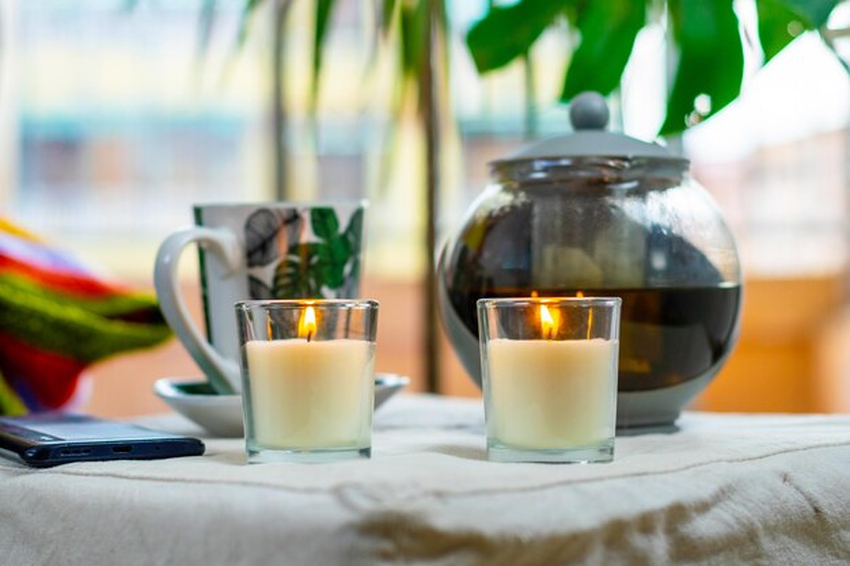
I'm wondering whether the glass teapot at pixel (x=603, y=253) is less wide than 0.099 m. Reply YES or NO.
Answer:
NO.
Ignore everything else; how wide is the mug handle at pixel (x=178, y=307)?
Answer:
Just about 0.05 m.
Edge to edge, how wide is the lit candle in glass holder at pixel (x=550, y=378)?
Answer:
I'd estimate 0.06 m.
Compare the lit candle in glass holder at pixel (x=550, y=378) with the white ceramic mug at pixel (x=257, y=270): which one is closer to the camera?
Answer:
Closer: the lit candle in glass holder
